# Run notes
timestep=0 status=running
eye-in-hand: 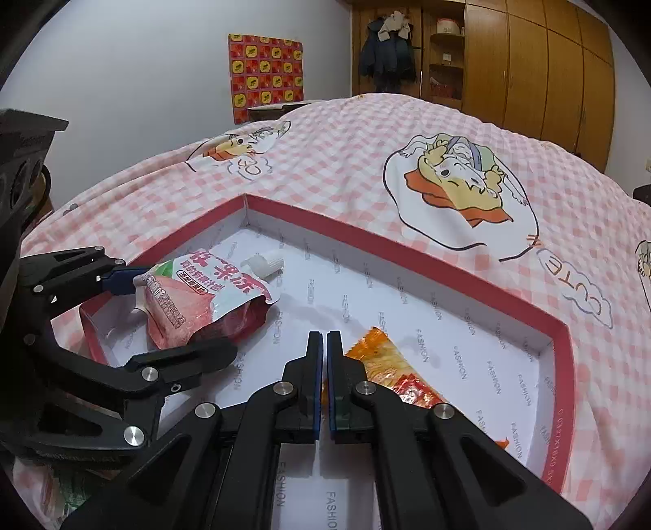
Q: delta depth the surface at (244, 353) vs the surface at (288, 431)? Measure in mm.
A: 69 mm.
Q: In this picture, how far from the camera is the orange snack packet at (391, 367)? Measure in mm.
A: 113 mm.
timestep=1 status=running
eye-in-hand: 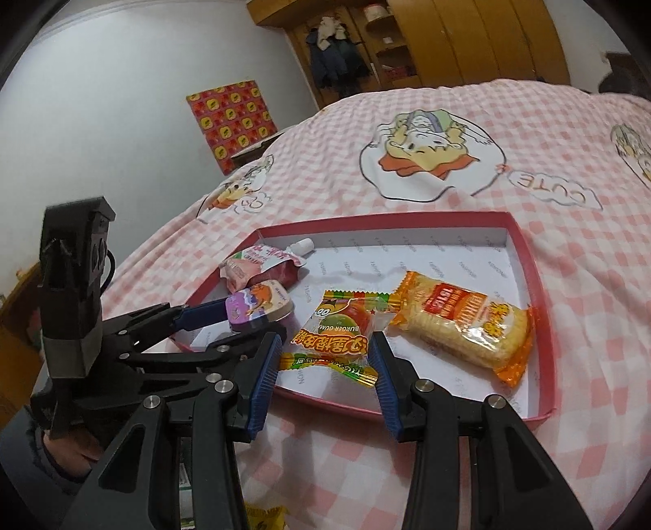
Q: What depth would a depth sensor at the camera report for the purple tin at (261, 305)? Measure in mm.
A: 166 mm.
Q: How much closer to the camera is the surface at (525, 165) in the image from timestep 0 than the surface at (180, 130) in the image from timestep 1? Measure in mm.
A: 1070 mm.
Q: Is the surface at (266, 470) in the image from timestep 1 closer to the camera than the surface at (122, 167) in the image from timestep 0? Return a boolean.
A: True
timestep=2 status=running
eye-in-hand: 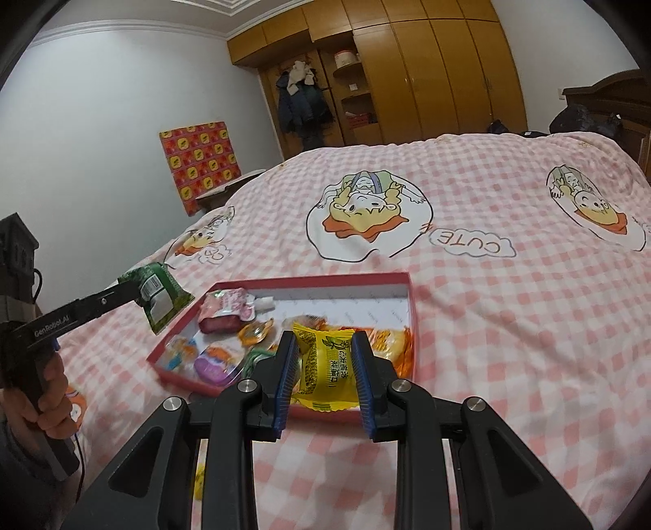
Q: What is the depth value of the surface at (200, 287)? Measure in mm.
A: 406 mm.
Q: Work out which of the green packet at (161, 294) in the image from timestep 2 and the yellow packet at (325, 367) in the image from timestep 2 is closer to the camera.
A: The yellow packet.
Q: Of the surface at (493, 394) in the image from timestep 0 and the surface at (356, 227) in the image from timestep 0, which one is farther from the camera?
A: The surface at (356, 227) in the image from timestep 0.
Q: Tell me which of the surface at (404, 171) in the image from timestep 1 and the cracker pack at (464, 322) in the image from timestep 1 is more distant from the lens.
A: The surface at (404, 171) in the image from timestep 1.
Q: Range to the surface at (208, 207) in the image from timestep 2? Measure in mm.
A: 2012 mm.
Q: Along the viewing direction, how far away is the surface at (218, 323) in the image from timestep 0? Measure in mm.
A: 111 mm.
